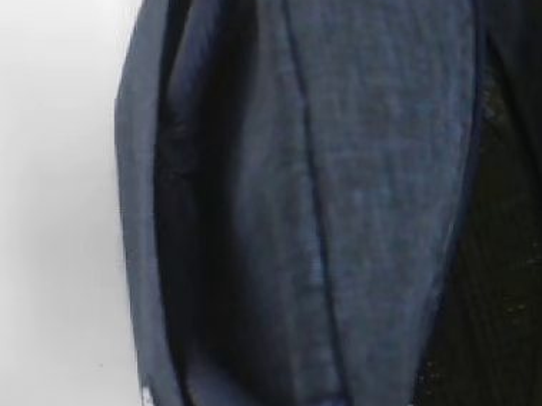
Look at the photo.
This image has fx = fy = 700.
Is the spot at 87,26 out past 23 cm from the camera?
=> Yep.
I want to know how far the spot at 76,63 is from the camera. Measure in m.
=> Approximately 0.334 m.
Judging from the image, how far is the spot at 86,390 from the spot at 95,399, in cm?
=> Approximately 0.5 cm.
